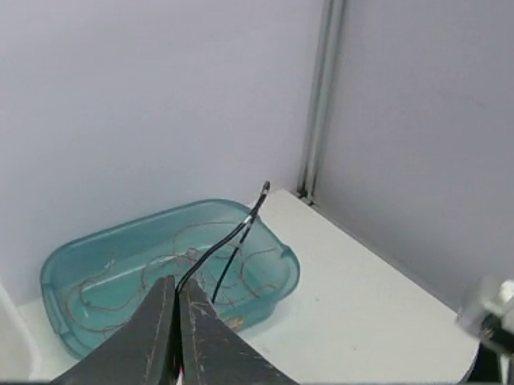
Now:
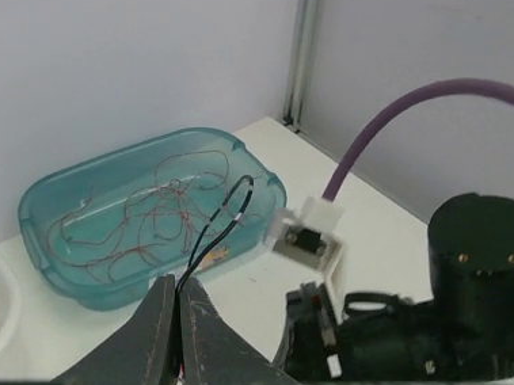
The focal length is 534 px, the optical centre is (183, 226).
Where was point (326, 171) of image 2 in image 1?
[338, 244]
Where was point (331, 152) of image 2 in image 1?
[344, 225]
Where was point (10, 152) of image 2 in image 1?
[35, 219]
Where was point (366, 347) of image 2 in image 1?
moved
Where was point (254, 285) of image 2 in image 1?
[267, 355]
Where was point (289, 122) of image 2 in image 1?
[303, 195]
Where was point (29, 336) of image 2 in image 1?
out of view
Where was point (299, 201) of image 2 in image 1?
[312, 272]
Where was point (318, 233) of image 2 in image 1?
moved
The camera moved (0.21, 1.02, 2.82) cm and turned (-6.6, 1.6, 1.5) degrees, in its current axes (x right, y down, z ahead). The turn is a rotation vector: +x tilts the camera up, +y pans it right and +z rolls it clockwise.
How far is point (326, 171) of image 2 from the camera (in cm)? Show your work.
In image 1: (338, 244)
Lens distortion: small
Corrected for the turn = (338, 244) rotated by (6.6, -1.6, -1.5) degrees = (322, 179)
Disparity in y = 179 - 171 = 8 px, too small to triangulate
Estimated depth ≈ 93.7 cm
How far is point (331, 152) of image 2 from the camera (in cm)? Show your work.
In image 1: (344, 225)
Lens distortion: small
Corrected for the turn = (344, 225) rotated by (6.6, -1.6, -1.5) degrees = (328, 159)
Disparity in y = 159 - 152 = 7 px, too small to triangulate
Estimated depth ≈ 102.0 cm
